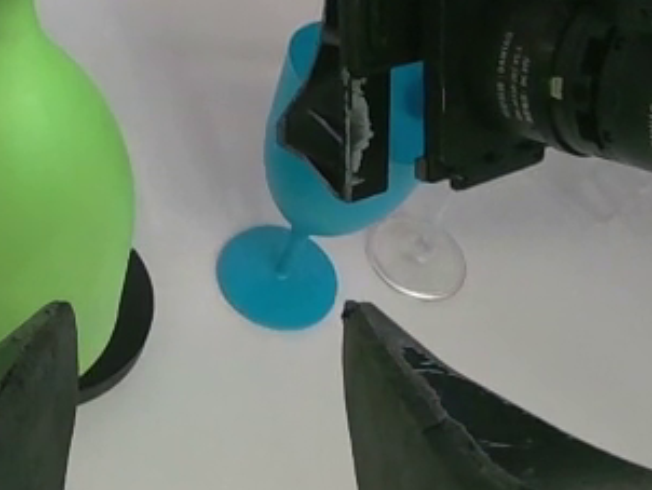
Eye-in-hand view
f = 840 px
What depth does the camera see the point at (558, 184) at? A rough figure will do. Write numbers in words. Answer: Six hundred sixty-four millimetres
Looking from the camera, how much further away is the point at (480, 266) than the point at (527, 437)? A rough figure will do. Write numbers in words. Answer: Four hundred ninety-five millimetres
The point at (290, 262) is how far from the camera? A rough figure will do. Write numbers in words. Answer: Five hundred nineteen millimetres
Please report the distance between the lens and the point at (143, 303). A rough figure will do. Write numbers in words. Answer: Four hundred fifty-eight millimetres
Guess how far the point at (305, 352) is from the lens. A rough figure will do. Write numbers in words. Answer: Four hundred ninety-six millimetres
Looking at this photo, what's the depth of the point at (303, 96)? A rough figure will do. Write numbers in words. Answer: Three hundred fifty-seven millimetres
